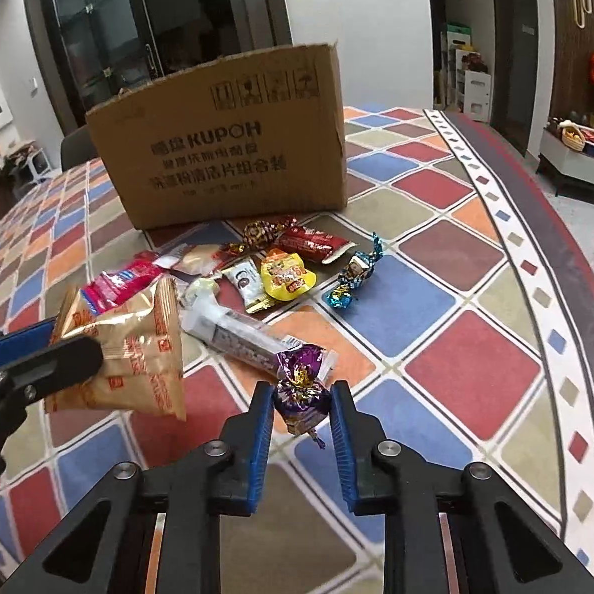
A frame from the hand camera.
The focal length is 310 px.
> Centered and lined up on top of the yellow packet at <287, 279>, would the cardboard box at <240, 135> extend past both ends of it?
yes
> From the camera's angle, does the tan packet at <140, 376> head right if it's pushed away from the yellow packet at <287, 279>?
no
> If this shot were printed on clear film and looked at from the front, would the yellow packet at <287, 279> appear on the left or right of the tan packet at <140, 376>?
right
> With focus locked on the yellow packet at <287, 279>, does the tan packet at <140, 376> sit in front of the focus or behind the focus?
in front of the focus
> Scanned at equal distance, which of the yellow packet at <287, 279> or the cardboard box at <240, 135> would fill fewer pixels of a time-of-flight sensor's image?
the yellow packet
